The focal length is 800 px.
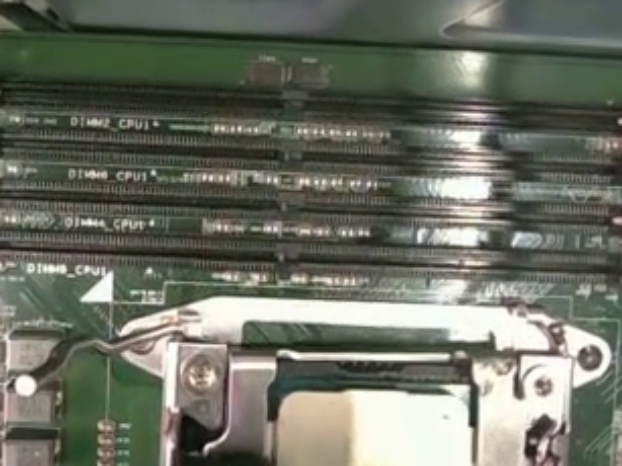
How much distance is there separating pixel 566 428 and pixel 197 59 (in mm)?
108

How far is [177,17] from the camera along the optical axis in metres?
0.160

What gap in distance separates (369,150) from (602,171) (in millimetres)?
49

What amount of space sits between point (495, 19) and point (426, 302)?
0.195 feet

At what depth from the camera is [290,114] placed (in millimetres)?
167

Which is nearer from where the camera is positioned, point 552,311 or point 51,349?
point 51,349

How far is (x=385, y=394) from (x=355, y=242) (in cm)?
3.1

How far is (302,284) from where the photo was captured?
171mm

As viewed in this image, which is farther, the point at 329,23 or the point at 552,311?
the point at 552,311

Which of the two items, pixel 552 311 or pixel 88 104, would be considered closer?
pixel 88 104

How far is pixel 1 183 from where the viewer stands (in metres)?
0.155

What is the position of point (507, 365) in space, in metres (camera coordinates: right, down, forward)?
(0.040, 0.027, 0.176)

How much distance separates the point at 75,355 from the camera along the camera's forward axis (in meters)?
0.164

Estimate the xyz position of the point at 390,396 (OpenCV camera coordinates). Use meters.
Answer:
(0.015, 0.032, 0.167)

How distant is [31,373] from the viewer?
0.523 feet

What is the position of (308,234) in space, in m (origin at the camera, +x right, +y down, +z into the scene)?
(-0.001, 0.000, 0.170)

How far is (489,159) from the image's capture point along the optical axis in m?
0.175

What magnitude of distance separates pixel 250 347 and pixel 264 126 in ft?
0.150

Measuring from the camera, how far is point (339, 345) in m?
0.173

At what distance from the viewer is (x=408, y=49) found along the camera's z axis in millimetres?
171
